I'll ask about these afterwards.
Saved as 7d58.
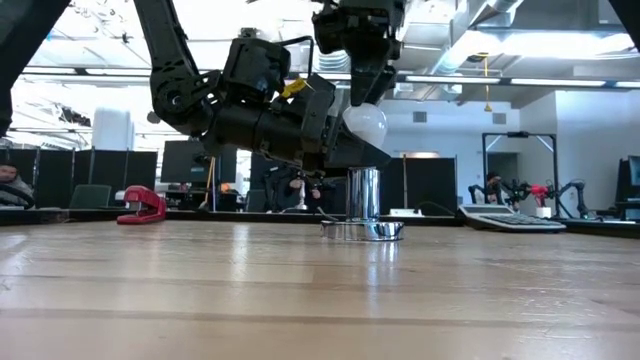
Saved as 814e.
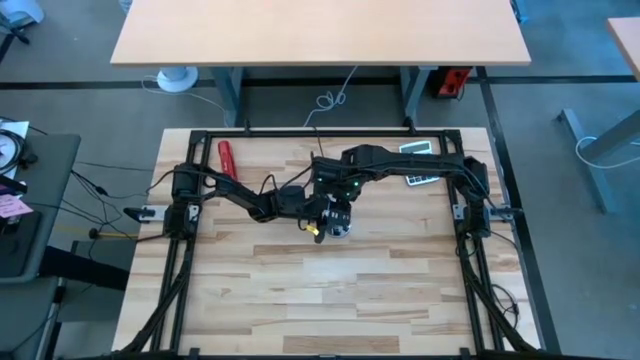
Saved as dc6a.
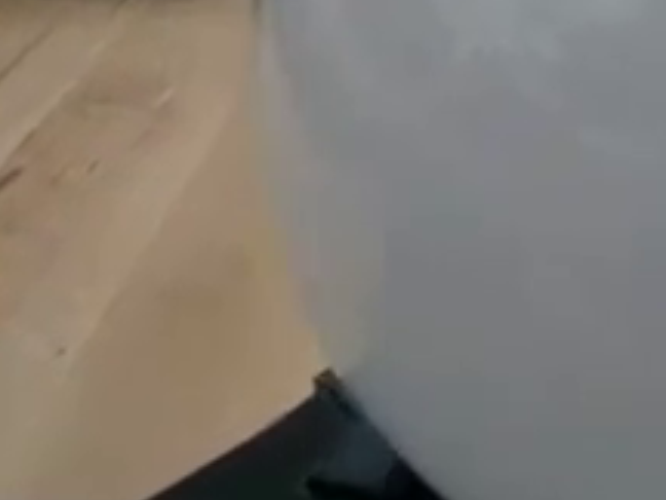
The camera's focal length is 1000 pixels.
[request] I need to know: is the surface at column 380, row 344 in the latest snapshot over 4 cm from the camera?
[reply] Yes.
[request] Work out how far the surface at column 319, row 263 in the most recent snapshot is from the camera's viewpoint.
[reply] Around 6.6 cm.
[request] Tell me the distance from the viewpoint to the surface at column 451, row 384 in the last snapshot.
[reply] About 6.0 cm.
